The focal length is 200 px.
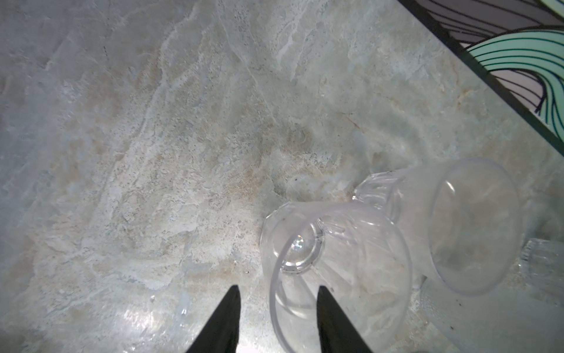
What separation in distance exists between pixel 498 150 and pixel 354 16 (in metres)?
0.249

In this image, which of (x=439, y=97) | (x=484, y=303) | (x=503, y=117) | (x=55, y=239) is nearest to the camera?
(x=55, y=239)

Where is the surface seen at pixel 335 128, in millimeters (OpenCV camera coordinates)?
(58, -49, 201)

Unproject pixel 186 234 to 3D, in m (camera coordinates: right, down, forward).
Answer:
(-0.077, 0.042, 0.168)

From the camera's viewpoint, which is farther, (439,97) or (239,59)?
(439,97)

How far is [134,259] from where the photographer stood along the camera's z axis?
158 millimetres

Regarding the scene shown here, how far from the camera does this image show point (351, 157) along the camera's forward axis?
8.09 inches

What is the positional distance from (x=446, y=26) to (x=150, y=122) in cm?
36.3

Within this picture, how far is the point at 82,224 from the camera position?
15.0cm

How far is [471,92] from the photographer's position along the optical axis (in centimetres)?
24.7

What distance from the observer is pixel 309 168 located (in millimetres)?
194

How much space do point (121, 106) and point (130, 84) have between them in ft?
0.058

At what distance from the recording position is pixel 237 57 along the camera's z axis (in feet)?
0.577

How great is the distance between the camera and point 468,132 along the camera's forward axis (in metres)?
0.247

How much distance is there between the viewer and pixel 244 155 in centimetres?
17.9

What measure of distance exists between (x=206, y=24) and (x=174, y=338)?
0.249 m

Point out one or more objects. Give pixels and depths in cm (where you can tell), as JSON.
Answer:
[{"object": "clear glass", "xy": [335, 259]}, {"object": "bench", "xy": [152, 153], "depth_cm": 16.1}]

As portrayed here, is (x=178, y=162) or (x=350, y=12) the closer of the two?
(x=178, y=162)
